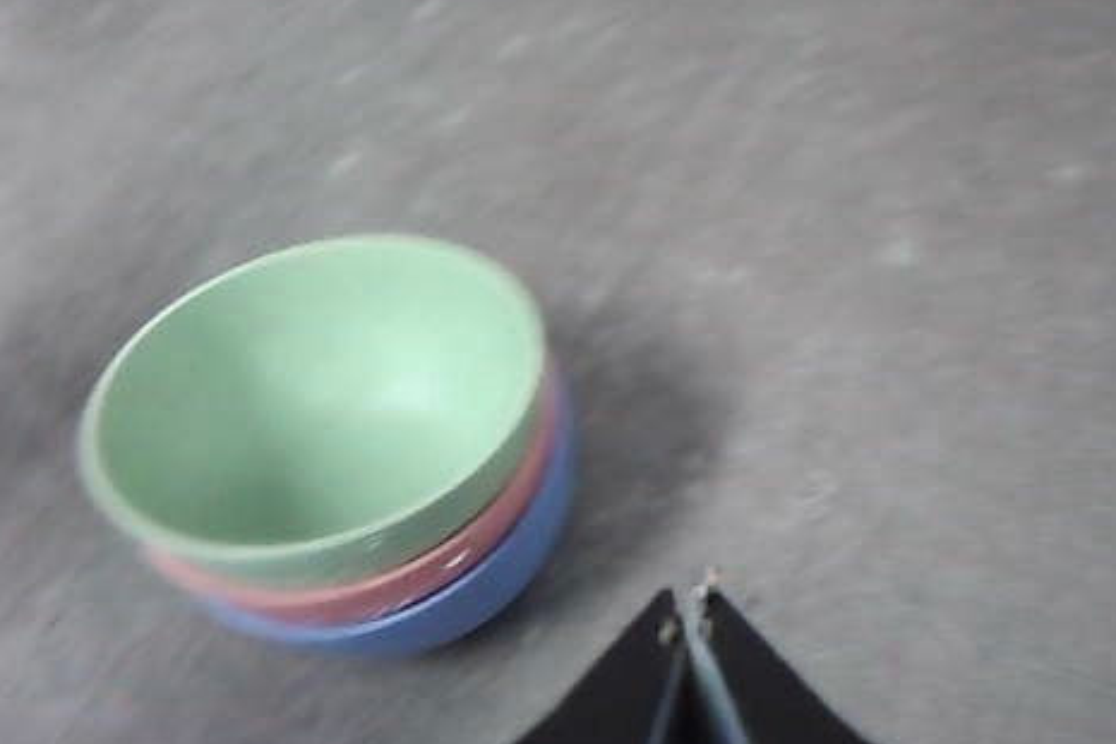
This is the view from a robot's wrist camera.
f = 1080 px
Need depth of the green bowl at pixel (325, 409) from the camera. (in centimetres) Number only.
Answer: 44.0
Width across the green bowl at pixel (325, 409), please. (in centimetres) Number only.
Answer: 14.8
Checking: how far is the blue bowl at pixel (464, 603) from my camera right now (centimetres)? Number only.
Answer: 37.0
